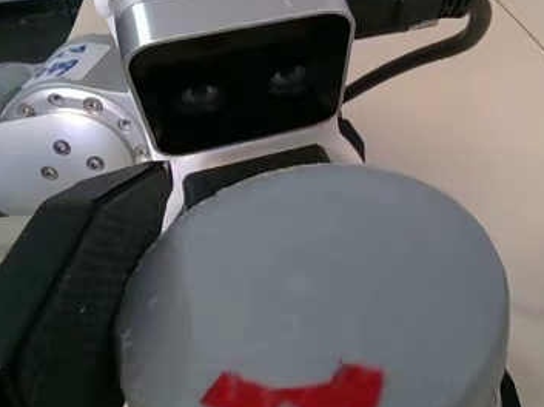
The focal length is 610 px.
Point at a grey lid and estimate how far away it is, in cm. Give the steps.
Pixel: (316, 269)
Endpoints: (119, 336), (506, 336)
Span in pixels = 506 - 119 = 387 px
True span ≈ 4.5 cm
Distance = focal length · true span / span in pixels = 610 · 4.5 / 387 = 7.1 cm
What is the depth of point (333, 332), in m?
0.066
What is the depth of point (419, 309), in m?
0.068
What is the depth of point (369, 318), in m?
0.068
